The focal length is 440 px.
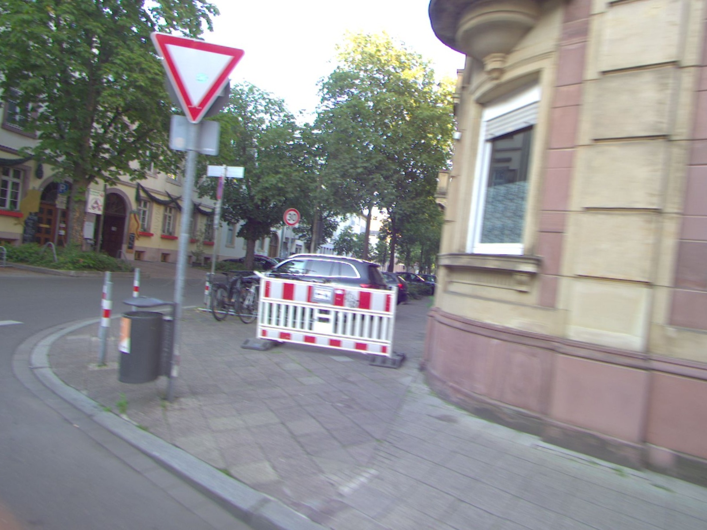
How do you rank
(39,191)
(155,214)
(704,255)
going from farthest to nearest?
(155,214) → (39,191) → (704,255)

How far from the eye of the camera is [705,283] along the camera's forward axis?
11.4 ft

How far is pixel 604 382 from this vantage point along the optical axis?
3.69m

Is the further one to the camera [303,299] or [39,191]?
[39,191]

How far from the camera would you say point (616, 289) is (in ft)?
12.3

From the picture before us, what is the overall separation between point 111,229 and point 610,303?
94.4ft

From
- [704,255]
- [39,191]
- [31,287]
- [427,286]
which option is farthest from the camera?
[427,286]

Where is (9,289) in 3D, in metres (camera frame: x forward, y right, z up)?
(10.62, -8.10, -0.55)

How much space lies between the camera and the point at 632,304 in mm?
3670

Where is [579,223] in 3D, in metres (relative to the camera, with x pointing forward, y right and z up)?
(4.04, 2.14, 0.37)

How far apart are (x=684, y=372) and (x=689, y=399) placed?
203 millimetres

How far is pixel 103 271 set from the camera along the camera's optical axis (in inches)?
672

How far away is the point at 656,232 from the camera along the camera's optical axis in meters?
3.58

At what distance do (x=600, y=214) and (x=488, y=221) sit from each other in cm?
178

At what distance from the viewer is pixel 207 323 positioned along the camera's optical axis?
8.61m

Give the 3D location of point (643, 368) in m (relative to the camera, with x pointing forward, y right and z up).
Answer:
(3.52, 2.42, -0.83)

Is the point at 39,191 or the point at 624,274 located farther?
the point at 39,191

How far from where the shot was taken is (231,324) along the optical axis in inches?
343

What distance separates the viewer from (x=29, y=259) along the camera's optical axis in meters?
16.2

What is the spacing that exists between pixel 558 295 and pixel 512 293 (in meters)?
0.45

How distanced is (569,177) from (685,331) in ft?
5.41

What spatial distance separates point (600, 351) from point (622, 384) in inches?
11.8

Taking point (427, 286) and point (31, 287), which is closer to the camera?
point (31, 287)
